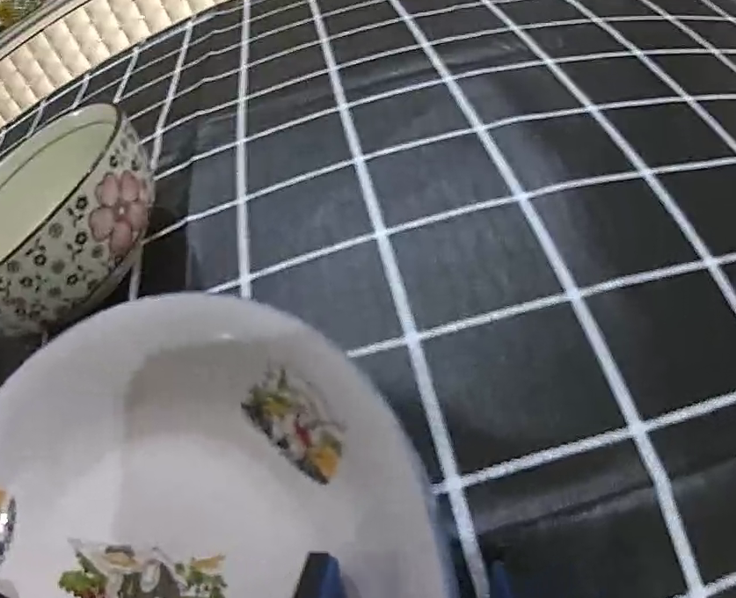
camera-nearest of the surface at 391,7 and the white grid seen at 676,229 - the white grid seen at 676,229
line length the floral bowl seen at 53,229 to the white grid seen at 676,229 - 8 in
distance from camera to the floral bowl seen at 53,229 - 6 in
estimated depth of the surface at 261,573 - 5 in
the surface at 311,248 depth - 8 in
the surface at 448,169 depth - 8 in
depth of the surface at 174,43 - 15 in
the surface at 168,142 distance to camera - 11 in
